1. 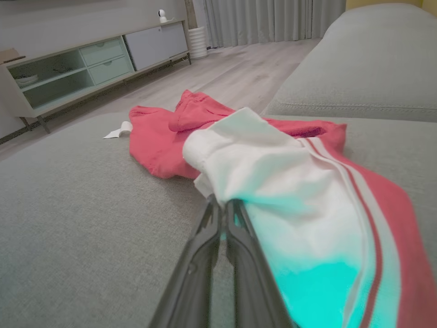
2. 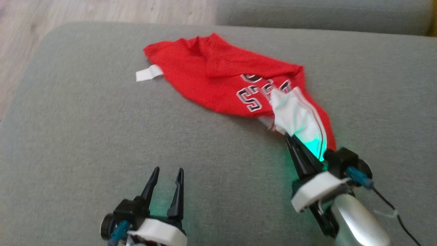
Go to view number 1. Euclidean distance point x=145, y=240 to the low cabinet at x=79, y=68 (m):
2.14
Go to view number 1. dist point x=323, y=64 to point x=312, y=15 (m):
2.93
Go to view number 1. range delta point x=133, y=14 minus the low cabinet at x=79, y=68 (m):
0.56
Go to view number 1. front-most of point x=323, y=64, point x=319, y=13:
point x=323, y=64
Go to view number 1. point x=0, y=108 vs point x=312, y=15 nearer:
point x=0, y=108
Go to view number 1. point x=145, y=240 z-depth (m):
0.18
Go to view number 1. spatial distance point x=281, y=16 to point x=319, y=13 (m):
0.48
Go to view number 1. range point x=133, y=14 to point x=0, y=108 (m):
1.55
